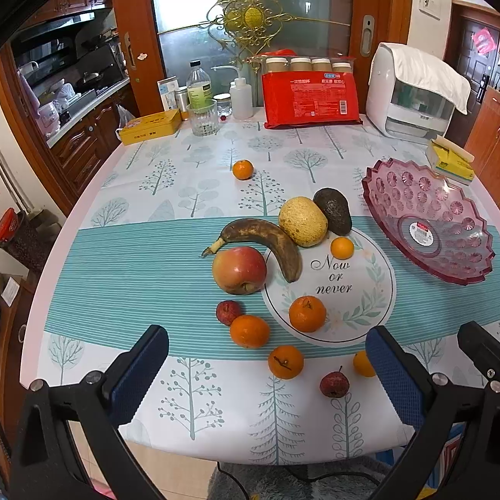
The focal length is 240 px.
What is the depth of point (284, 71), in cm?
45.2
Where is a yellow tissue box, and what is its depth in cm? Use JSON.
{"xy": [450, 160], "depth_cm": 43.7}
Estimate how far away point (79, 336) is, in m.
0.278
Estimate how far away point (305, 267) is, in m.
0.339
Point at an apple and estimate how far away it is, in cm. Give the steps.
Position in the image: (239, 270)
Endpoints: (212, 276), (265, 266)
Size in the image = sqrt((265 - 212)^2 + (276 - 266)^2) = 54 px
True size: about 6.6 cm
Depth = focal length * true size / size in the image = 240 * 6.6 / 54 = 29.3 cm
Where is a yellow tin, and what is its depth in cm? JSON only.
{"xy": [150, 126], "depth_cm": 55.4}
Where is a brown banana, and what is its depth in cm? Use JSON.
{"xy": [266, 240], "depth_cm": 33.9}
